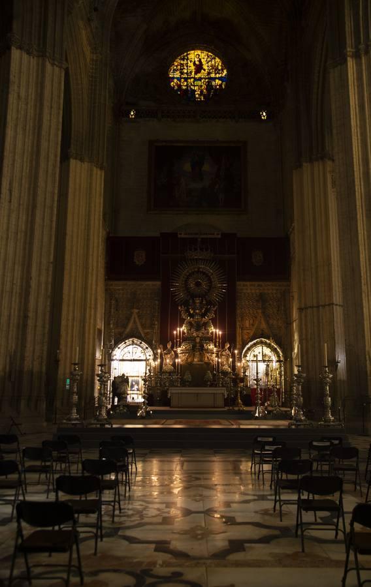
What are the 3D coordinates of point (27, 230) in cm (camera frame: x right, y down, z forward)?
(-457, -183, 1480)

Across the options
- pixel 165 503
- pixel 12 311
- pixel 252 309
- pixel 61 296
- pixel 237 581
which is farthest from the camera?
pixel 252 309

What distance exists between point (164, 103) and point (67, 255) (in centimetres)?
1486

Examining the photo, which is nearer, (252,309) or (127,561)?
(127,561)

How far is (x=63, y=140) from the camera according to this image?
69.6 feet

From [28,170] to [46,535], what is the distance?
12.7 meters

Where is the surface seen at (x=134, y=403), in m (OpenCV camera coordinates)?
(-2.53, 5.43, 25.22)

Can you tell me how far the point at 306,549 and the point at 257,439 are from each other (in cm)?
447

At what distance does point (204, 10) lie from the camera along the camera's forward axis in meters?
29.8

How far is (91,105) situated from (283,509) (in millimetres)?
19955

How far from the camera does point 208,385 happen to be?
2152cm

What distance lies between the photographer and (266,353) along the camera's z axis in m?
26.6

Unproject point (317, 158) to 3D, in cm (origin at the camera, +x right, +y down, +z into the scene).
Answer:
(572, -587, 2223)

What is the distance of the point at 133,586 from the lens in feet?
13.0

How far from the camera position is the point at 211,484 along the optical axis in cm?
794

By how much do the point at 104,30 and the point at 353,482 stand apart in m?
22.5

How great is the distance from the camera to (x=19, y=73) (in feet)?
49.9

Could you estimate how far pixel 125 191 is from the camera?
95.9ft

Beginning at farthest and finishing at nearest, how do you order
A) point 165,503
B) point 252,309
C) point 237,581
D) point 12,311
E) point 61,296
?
point 252,309
point 61,296
point 12,311
point 165,503
point 237,581

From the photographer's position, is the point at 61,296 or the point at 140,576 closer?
the point at 140,576

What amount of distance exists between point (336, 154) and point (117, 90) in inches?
692

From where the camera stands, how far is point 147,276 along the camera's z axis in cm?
2644

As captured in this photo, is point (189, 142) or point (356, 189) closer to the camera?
point (356, 189)
